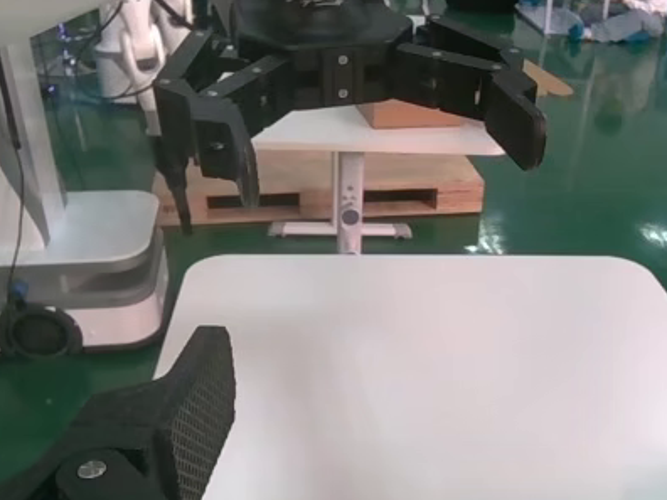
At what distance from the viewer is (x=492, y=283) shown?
0.826m

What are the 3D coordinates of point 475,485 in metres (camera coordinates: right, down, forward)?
(0.115, 0.191, 0.572)

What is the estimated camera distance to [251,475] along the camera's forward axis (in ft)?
1.988

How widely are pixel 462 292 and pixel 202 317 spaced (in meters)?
0.286

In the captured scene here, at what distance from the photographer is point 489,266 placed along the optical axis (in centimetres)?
85.7

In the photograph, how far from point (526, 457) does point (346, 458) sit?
15.2 cm

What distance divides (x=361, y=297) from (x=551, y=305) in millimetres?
211

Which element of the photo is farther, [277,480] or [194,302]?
[194,302]

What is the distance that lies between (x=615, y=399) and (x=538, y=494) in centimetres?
14.0

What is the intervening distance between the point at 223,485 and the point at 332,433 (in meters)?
0.103

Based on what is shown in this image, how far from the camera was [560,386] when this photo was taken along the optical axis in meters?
0.663

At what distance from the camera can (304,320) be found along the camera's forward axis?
793mm

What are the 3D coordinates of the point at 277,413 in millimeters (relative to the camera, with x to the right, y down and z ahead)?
(-50, 149, 670)

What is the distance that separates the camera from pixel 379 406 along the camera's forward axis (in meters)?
0.664

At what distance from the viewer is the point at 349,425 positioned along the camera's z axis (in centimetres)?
64.7

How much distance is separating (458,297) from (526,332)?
0.097 metres

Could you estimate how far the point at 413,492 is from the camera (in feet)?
1.878

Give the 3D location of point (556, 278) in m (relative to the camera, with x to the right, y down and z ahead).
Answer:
(0.258, 0.033, 0.824)

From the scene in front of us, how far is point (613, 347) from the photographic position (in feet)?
2.311

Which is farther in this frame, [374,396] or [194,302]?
[194,302]
